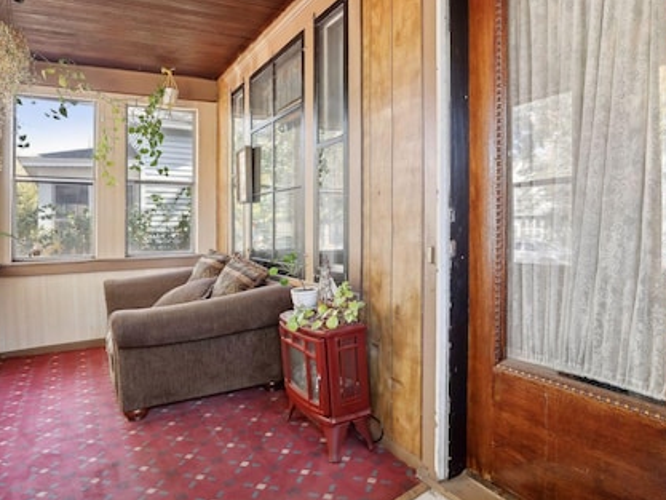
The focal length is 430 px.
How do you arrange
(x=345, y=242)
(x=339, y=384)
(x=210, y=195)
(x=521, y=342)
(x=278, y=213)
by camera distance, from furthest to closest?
1. (x=210, y=195)
2. (x=278, y=213)
3. (x=345, y=242)
4. (x=339, y=384)
5. (x=521, y=342)

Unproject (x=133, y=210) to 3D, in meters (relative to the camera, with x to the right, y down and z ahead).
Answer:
(-2.15, -0.43, 4.50)

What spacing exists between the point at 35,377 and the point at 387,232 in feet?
10.1

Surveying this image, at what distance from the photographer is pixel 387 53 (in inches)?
87.5

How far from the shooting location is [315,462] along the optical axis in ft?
7.21

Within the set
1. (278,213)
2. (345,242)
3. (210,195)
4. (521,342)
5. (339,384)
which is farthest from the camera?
(210,195)

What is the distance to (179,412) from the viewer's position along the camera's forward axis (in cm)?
276

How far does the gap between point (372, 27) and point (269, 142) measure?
5.19 feet

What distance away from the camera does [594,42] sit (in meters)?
1.52

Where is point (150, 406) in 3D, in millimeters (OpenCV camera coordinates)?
(-1137, 964, 2657)

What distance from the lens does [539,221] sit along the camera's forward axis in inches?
67.5

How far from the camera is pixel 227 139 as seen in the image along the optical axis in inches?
181

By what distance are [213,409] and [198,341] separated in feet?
1.51

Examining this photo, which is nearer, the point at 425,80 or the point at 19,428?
the point at 425,80

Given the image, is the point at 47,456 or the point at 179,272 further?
the point at 179,272

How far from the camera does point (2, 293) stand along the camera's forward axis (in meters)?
3.86

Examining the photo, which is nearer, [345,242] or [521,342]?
[521,342]

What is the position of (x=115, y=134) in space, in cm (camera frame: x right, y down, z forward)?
(-224, -118, 426)

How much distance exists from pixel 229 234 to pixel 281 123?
5.27ft

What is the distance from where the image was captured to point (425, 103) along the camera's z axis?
199 centimetres

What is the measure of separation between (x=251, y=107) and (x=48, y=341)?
9.72 ft

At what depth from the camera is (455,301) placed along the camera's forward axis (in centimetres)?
196

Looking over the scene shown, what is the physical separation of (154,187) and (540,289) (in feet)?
13.4
